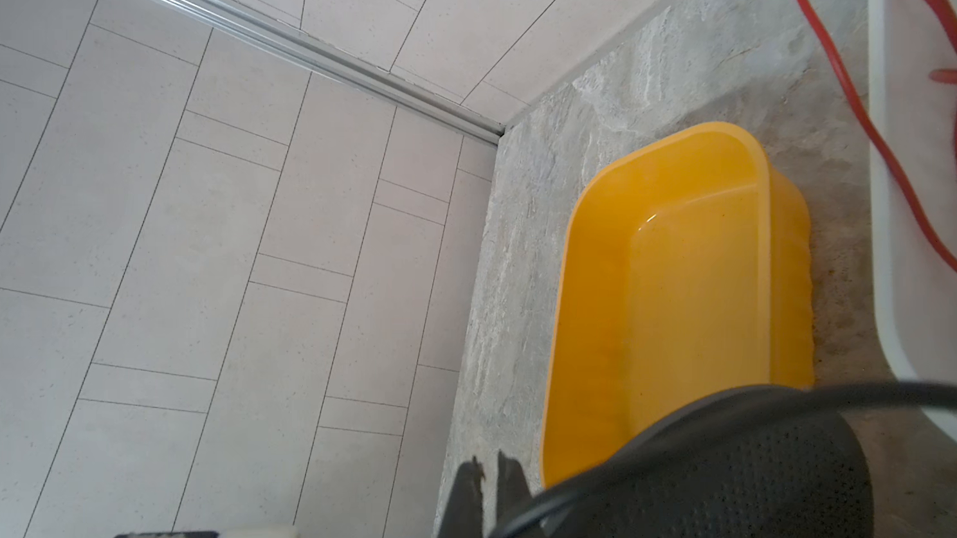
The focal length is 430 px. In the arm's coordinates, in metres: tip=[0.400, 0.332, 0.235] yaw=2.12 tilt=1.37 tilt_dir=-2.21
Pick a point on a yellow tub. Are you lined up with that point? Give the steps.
Yellow tub: at (684, 291)
Spot straight below the gripper: (948, 537)
Error right in the image ≈ -0.073 m
Error up in the image ≈ 0.145 m
Image right, in the arm's axes = (cos(yaw), sin(yaw)) = (cos(2.12), sin(2.12)) = (-0.522, 0.853)
Image up, in the arm's axes = (-sin(yaw), cos(yaw)) = (-0.853, -0.522)
Move = error right · image right + error up · image up = -0.073 · (-0.522, 0.853) + 0.145 · (-0.853, -0.522) = (-0.086, -0.138) m
Goal = tip + move = (0.400, 0.332) + (-0.086, -0.138) = (0.314, 0.194) m
Distance to move = √((-0.086)² + (-0.138)²) = 0.163 m
Lined up (within 0.02 m)? 0.163 ≥ 0.02, so no
